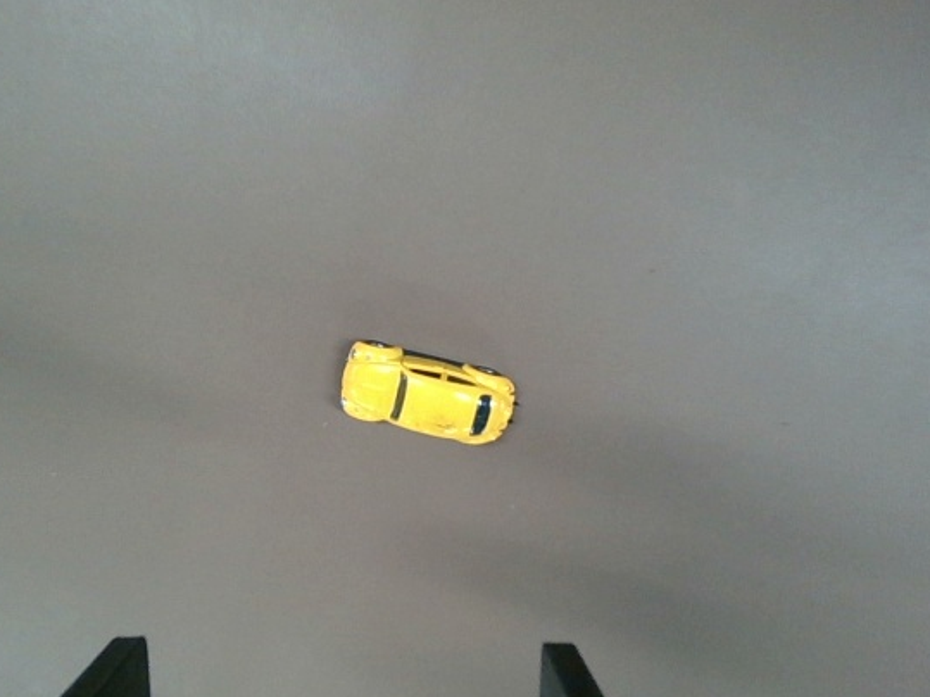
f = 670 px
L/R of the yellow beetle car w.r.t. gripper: right
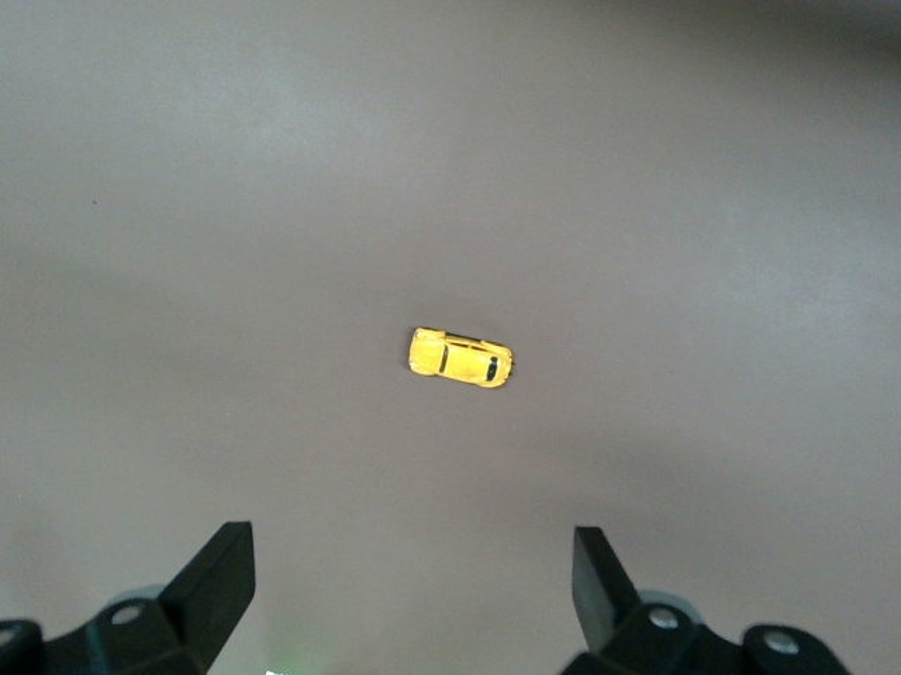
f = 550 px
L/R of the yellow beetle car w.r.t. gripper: right
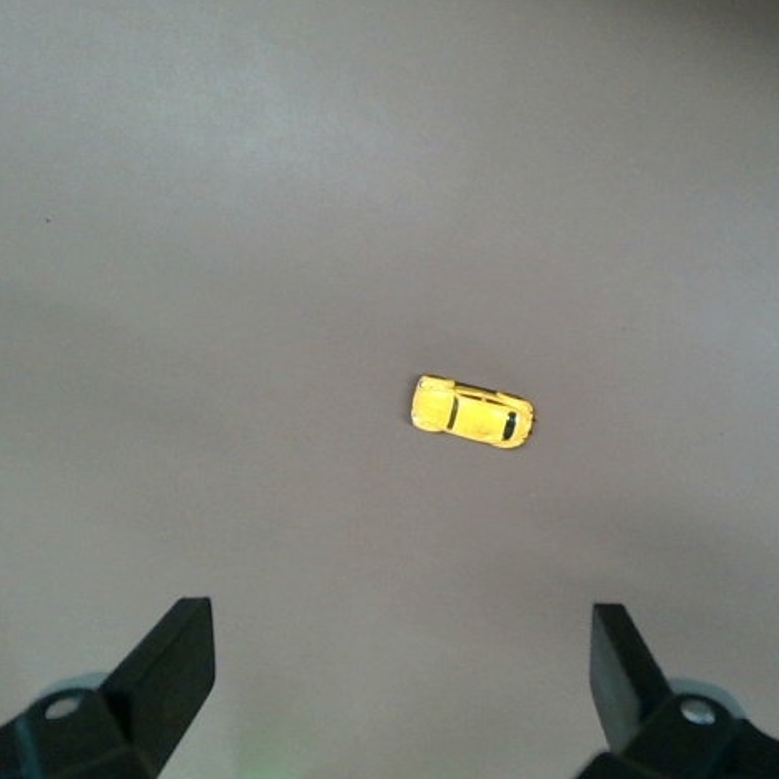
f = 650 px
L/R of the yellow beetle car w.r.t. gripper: right
